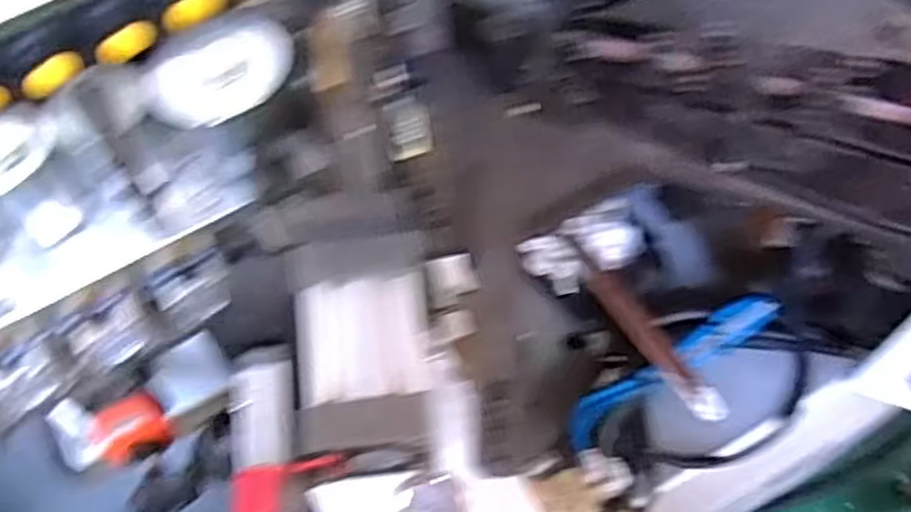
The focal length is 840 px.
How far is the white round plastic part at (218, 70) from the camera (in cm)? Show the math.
Edges: (147, 101), (293, 39)
True span ≈ 11.7 cm
Apparent span = √((293 − 147)² + (101 − 39)²) = 159 px
Distance from the camera = focal length × true span ÷ apparent span = 840 × 11.7 ÷ 159 = 61.8 cm
